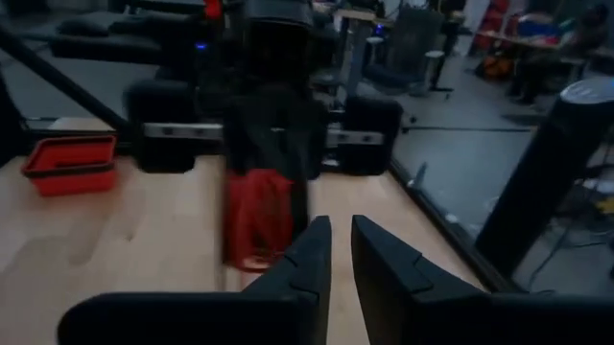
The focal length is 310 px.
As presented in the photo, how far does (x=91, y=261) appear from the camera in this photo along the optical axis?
392 millimetres

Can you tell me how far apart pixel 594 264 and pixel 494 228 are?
126.5cm

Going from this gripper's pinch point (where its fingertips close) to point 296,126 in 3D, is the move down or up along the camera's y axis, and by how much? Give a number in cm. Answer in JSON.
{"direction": "up", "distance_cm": 4.8}

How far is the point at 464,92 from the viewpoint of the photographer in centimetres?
471.3

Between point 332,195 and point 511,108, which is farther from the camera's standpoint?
point 511,108

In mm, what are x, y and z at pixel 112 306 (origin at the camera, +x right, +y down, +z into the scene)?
(-22, 15, 34)

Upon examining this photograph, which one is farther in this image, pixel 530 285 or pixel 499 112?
pixel 499 112

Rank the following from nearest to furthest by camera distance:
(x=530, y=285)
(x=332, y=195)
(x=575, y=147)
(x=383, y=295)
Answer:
(x=383, y=295)
(x=332, y=195)
(x=575, y=147)
(x=530, y=285)

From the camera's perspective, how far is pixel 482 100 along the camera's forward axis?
446.8 cm

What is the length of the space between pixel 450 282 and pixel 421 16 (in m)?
3.395

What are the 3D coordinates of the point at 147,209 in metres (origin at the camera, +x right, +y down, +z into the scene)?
(-0.256, 0.056, 0.490)

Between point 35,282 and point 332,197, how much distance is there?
0.431 meters

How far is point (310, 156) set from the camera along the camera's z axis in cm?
18.1

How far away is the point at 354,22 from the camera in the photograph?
2.596 metres

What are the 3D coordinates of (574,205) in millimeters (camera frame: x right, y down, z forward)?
(1722, 205, 2009)

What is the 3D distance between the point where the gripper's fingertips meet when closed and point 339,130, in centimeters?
12.3

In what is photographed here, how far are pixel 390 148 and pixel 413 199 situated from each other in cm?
39.3

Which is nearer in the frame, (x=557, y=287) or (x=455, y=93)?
(x=557, y=287)

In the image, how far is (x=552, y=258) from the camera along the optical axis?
5.582 ft

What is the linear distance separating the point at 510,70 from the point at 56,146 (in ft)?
18.707

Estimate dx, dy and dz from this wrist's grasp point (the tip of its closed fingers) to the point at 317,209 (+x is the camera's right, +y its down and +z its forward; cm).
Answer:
(0.3, 4.3, 43.6)

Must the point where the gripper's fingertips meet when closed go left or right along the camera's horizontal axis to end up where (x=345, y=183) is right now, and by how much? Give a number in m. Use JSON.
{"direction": "right", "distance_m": 0.062}

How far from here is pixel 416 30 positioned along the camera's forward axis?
9.719ft

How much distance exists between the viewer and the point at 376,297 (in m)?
0.077

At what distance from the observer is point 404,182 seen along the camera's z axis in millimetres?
639

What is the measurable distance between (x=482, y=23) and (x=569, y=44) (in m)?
1.298

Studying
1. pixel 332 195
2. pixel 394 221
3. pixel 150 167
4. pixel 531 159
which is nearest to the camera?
pixel 150 167
